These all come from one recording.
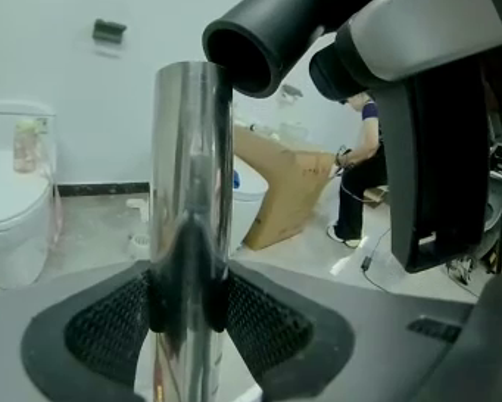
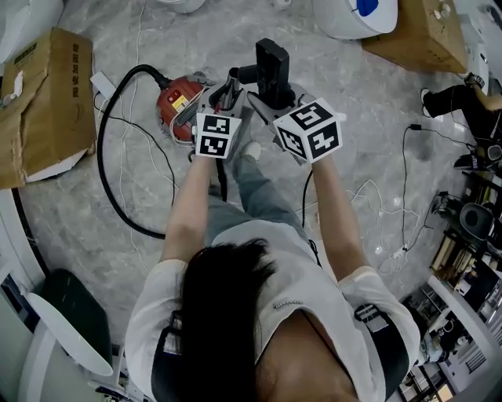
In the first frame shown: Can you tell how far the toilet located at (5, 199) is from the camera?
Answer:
Looks like 0.382 m.
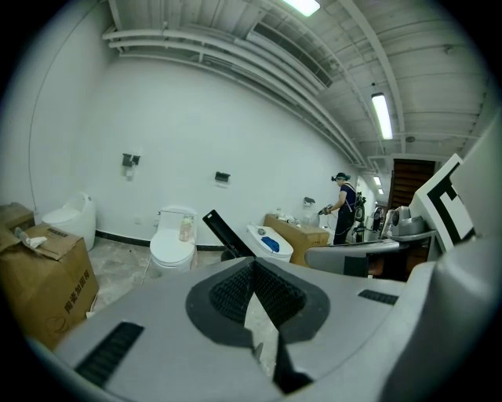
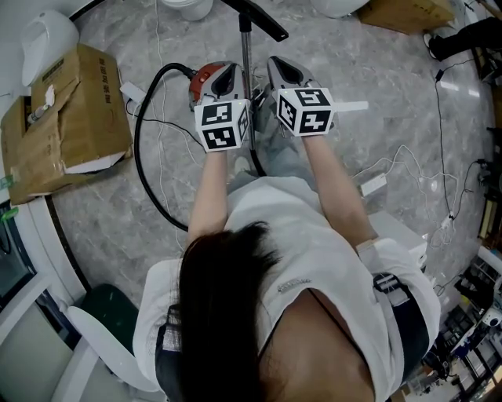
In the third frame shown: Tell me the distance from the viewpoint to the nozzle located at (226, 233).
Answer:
Close to 0.330 m.
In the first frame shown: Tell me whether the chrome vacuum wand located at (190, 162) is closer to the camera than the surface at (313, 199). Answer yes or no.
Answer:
Yes.
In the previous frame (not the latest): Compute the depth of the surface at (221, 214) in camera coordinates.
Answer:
Roughly 1.535 m from the viewpoint.
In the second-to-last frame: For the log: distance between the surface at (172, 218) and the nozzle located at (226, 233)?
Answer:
It's about 0.982 m.
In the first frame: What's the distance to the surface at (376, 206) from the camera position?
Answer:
Maybe 2.814 m.
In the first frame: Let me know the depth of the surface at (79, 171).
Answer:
Roughly 1.096 m from the viewpoint.
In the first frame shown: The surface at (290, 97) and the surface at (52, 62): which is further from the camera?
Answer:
The surface at (290, 97) is further away.
